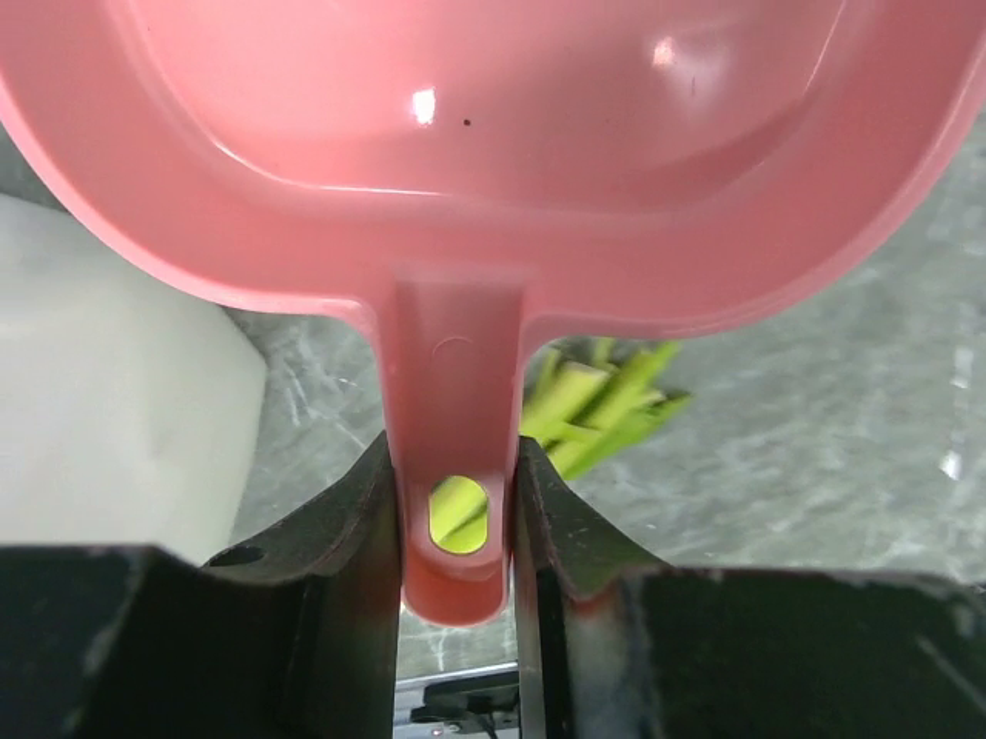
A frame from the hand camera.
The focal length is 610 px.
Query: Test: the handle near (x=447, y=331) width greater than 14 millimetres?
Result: Yep.
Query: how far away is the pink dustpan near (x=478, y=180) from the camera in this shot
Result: Roughly 12.0 centimetres.
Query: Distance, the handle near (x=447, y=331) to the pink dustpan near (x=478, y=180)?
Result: Roughly 3.3 centimetres.
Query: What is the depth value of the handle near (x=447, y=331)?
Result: Roughly 10.8 centimetres.
